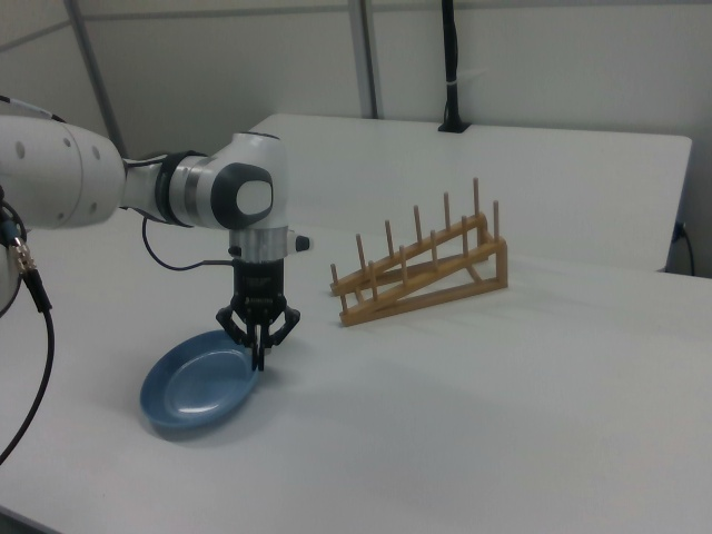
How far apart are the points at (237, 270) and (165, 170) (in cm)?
18.0
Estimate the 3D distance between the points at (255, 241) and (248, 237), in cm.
1.1
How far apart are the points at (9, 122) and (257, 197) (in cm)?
34.2
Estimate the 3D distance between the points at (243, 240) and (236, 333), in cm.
15.2
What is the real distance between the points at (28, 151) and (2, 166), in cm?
2.8
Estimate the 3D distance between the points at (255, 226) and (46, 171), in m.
0.363
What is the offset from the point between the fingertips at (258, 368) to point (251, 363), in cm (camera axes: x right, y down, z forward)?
-0.9, -1.0, -1.0
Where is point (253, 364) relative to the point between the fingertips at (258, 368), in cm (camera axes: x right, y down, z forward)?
-0.7, -0.9, -1.4
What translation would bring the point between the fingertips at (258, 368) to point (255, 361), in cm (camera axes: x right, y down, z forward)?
-0.3, -1.4, -1.5
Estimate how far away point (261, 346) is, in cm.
103.1
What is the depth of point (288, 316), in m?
1.029
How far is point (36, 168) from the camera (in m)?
0.619
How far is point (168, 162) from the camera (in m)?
0.908
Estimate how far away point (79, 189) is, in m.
0.660
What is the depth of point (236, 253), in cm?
97.4
